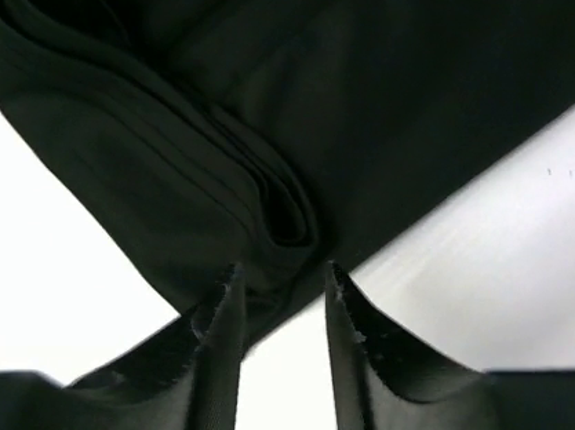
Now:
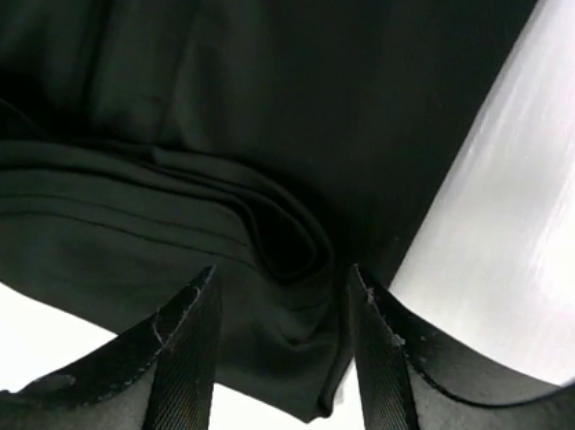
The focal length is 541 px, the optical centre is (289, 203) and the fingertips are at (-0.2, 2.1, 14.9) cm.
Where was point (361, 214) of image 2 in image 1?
[344, 224]
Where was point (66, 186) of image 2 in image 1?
[132, 98]
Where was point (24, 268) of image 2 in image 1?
[57, 142]
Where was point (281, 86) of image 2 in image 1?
[334, 112]
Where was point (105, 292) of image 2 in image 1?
[117, 193]
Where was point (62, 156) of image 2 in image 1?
[142, 75]
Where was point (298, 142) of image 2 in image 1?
[326, 155]
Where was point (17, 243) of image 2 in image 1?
[65, 121]
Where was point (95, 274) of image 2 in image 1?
[116, 175]
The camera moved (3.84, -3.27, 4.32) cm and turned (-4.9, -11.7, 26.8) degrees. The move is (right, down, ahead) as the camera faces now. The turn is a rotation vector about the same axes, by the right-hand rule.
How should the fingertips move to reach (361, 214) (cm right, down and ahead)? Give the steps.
Match in image 1: (344, 224)
Lens distortion: small
With the camera's turn undone = (344, 224) rotated by (4.9, 11.7, -26.8) degrees = (449, 125)
Shift in y = 125 - 214 = -89 px
Pixels from centre = 125 - 203 = -78 px
Depth = (focal length · move down - pixels from centre · move ahead) / shift = (541 · (-3.27) - (-78) · 4.32) / (-89) = (-1769.07 - (-336.96)) / (-89) = -1432.11 / (-89) = 16.1 cm
Right of the camera = (x - centre x) · depth / focal length = (361 - 289) · 16.1 / 541 = 2.1 cm
Down from the camera = (y - centre y) · depth / focal length = (214 - 203) · 16.1 / 541 = 0.3 cm
From the fingertips = (right, down, depth) - fingertips = (2.1, 0.3, 16.1) - (-0.2, 2.1, 14.9) = (2.3, -1.8, 1.2) cm
Between the fingers? no
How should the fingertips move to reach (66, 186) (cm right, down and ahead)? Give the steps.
Match in image 1: (132, 98)
Lens distortion: small
With the camera's turn undone = (132, 98) rotated by (4.9, 11.7, -26.8) degrees = (202, 112)
Shift in x = 202 - 66 = 136 px
Pixels from centre = 202 - 289 = -87 px
Depth = (focal length · move right - pixels from centre · move ahead) / shift = (541 · 3.84 - (-87) · 4.32) / 136 = (2077.44 - (-375.84)) / 136 = 2453.28 / 136 = 18.0 cm
Right of the camera = (x - centre x) · depth / focal length = (66 - 289) · 18.0 / 541 = -7.4 cm
Down from the camera = (y - centre y) · depth / focal length = (186 - 203) · 18.0 / 541 = -0.6 cm
From the fingertips = (right, down, depth) - fingertips = (-7.4, -0.6, 18.0) - (-0.2, 2.1, 14.9) = (-7.2, -2.7, 3.1) cm
Between the fingers? no
